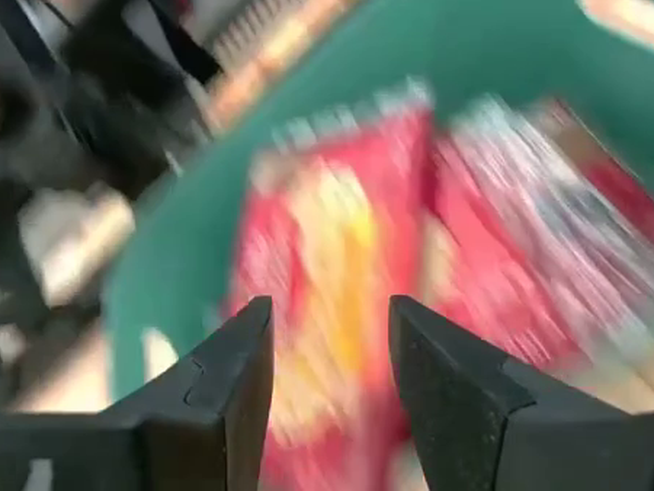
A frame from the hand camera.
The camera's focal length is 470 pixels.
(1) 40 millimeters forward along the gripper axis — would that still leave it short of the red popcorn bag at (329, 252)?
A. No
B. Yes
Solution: B
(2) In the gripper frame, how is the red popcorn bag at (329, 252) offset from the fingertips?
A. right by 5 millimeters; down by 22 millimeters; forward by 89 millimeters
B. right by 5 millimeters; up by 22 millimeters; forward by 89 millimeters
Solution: A
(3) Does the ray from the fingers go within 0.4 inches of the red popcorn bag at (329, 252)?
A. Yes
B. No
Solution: B
